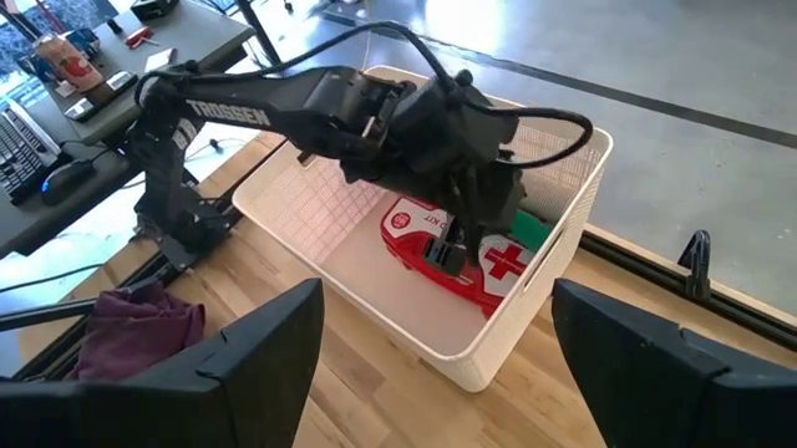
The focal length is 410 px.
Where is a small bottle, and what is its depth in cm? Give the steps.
Location: (72, 67)
Edges: (57, 73), (79, 51)
Apparent span = sqrt((79 - 57)**2 + (73 - 51)**2) = 31 px
Actual span ~ 7.2 cm
Distance from the camera = focal length * actual span / apparent span = 410 * 7.2 / 31 = 95.2 cm
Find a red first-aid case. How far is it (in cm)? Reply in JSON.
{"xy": [414, 222], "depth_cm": 59.0}
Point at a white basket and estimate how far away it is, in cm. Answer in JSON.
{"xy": [319, 213], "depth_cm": 64.9}
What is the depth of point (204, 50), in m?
0.963
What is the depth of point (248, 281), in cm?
71.9
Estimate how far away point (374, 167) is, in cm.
37.6
